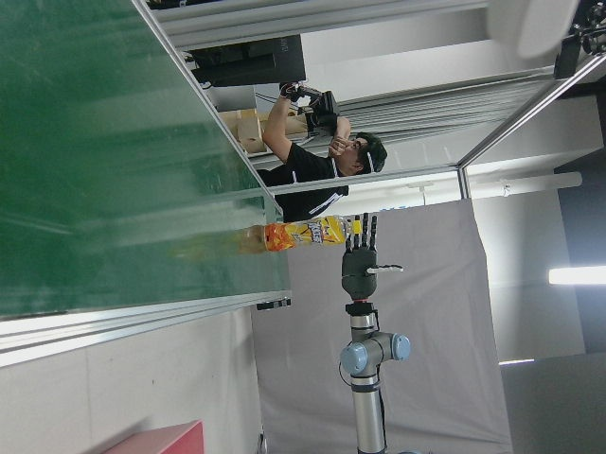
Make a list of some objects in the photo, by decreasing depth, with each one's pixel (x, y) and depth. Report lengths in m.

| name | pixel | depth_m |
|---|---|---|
| gray curtain | [448, 396] | 1.627 |
| black monitor | [278, 60] | 1.282 |
| gray curtain | [226, 22] | 0.589 |

